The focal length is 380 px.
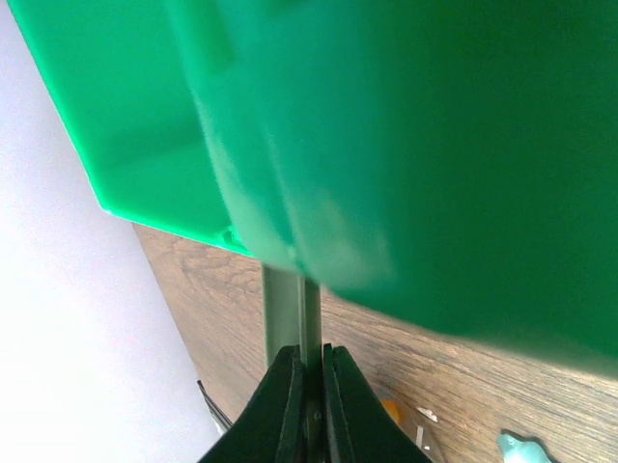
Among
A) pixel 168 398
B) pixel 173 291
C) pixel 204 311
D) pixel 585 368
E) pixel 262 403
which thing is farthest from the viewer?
pixel 168 398

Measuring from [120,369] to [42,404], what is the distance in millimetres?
114

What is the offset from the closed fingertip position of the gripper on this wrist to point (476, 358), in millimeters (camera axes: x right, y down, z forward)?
(56, 9, 32)

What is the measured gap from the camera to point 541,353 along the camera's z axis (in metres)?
0.10

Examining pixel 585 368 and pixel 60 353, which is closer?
pixel 585 368

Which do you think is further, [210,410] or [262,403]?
[210,410]

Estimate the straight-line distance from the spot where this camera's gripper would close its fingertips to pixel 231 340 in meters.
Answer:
0.31

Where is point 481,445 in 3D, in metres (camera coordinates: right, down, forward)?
(0.067, 0.082, 0.142)

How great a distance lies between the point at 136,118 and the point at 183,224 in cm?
3.8

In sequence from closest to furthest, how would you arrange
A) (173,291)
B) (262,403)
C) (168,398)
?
(262,403) → (173,291) → (168,398)

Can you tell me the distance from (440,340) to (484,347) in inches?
0.89

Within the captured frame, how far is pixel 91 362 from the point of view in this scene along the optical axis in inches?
24.18

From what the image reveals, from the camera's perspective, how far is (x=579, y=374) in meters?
0.10

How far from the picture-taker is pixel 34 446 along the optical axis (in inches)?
22.77

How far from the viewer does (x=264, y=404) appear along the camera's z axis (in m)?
0.06

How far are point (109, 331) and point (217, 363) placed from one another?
25.9 cm

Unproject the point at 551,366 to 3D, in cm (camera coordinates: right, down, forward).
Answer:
(6.9, 3.8, 10.5)

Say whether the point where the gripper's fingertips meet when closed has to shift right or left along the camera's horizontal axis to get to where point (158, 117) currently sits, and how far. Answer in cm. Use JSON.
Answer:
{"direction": "left", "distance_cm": 5.0}

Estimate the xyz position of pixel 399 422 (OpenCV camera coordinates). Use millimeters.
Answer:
(44, 91, 177)

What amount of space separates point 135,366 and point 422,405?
62.6 cm

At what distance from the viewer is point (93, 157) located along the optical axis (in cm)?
11.4

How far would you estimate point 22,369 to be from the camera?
561 mm

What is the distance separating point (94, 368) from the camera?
0.62 metres

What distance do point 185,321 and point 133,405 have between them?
0.24 metres

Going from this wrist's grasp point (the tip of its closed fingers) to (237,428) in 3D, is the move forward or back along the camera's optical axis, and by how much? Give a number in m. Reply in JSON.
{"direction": "back", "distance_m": 0.039}

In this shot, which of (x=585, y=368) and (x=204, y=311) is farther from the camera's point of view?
(x=204, y=311)

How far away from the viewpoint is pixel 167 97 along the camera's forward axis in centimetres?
12.1
